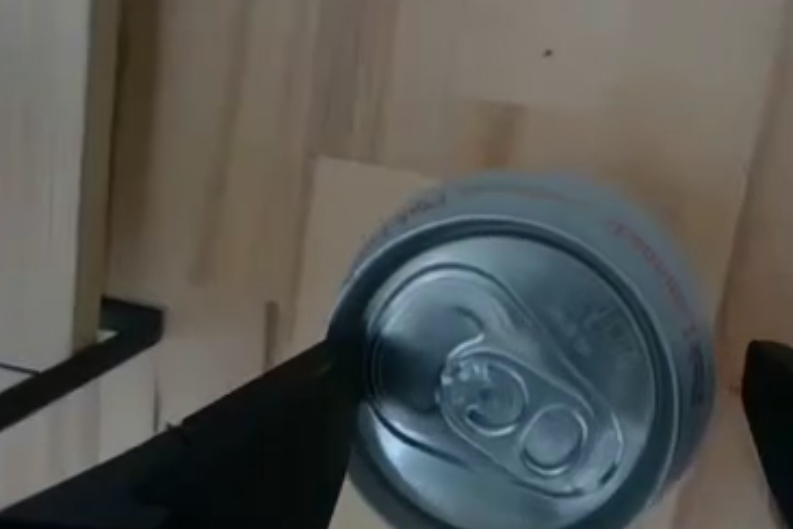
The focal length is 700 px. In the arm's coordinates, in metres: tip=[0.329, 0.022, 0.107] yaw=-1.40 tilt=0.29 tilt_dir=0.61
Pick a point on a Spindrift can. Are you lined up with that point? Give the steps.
Spindrift can: at (521, 319)
Where the gripper would land: (559, 376)
Offset right in the image ≈ -0.005 m
Offset up in the image ≈ 0.010 m
Image right, in the arm's axes = (cos(yaw), sin(yaw)) = (cos(-1.40), sin(-1.40)) = (0.170, -0.985)
Image up, in the arm's axes = (-sin(yaw), cos(yaw)) = (0.985, 0.170)
Move = offset right · image right + offset up · image up = -0.005 · (0.170, -0.985) + 0.010 · (0.985, 0.170) = (0.009, 0.007) m
Goal = tip + move = (0.329, 0.022) + (0.009, 0.007) = (0.338, 0.029) m
Length of the move = √(0.009² + 0.007²) = 0.011 m
Lined up (within 0.02 m)? 0.011 < 0.02, so yes
